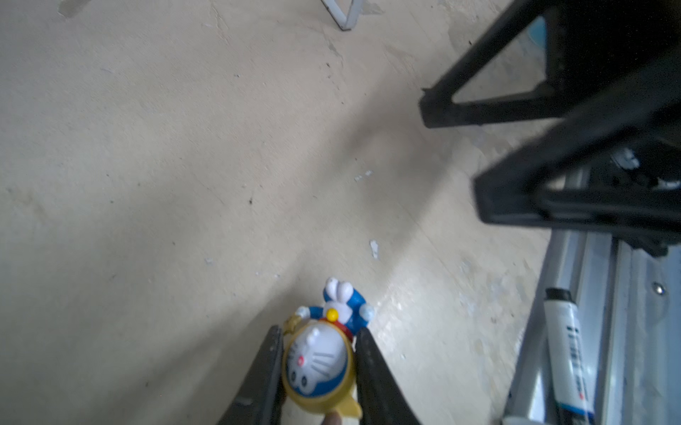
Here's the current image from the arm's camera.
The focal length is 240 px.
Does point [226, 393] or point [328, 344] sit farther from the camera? I'd go with point [226, 393].
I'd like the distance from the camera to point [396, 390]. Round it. The depth is 6 centimetres.
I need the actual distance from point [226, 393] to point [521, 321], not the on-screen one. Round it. About 18 centimetres apart.
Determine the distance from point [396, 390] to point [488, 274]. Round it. Around 14 centimetres.
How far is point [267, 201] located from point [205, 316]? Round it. That's roughly 7 centimetres.
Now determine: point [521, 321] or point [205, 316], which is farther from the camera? Farther: point [521, 321]
